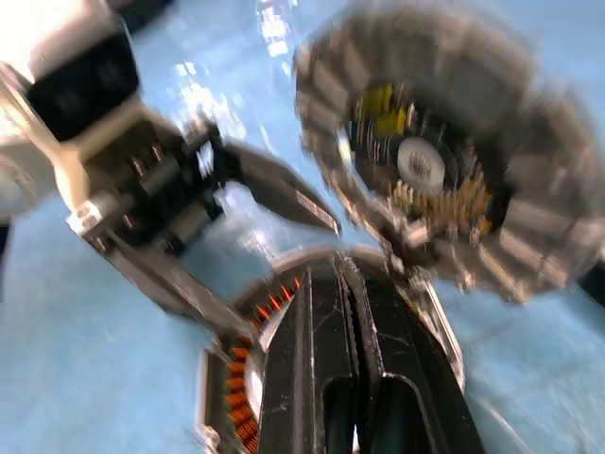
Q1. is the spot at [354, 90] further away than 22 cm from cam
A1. No

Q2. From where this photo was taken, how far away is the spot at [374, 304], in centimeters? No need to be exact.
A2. 7 cm

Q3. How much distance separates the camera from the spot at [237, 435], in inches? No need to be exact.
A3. 5 in

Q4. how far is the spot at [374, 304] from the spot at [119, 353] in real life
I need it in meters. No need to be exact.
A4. 0.17 m

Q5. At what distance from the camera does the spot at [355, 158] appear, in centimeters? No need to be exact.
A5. 12 cm

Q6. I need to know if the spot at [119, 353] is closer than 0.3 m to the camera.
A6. Yes

